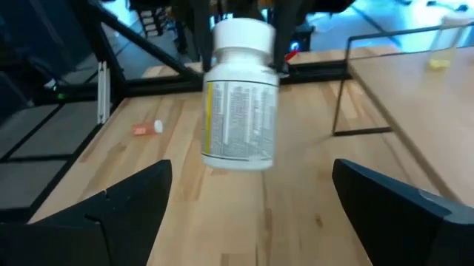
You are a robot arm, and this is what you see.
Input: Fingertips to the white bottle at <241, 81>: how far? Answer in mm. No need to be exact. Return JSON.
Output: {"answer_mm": 59}
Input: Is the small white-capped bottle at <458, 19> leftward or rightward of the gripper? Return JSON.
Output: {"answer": "right"}
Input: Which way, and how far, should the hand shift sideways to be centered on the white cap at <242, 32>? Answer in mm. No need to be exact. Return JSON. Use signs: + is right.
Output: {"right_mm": -7}
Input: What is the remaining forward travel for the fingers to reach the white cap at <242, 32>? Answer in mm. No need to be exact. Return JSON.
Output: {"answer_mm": 59}
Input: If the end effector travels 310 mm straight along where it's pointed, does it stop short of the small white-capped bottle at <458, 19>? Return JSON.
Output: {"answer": false}
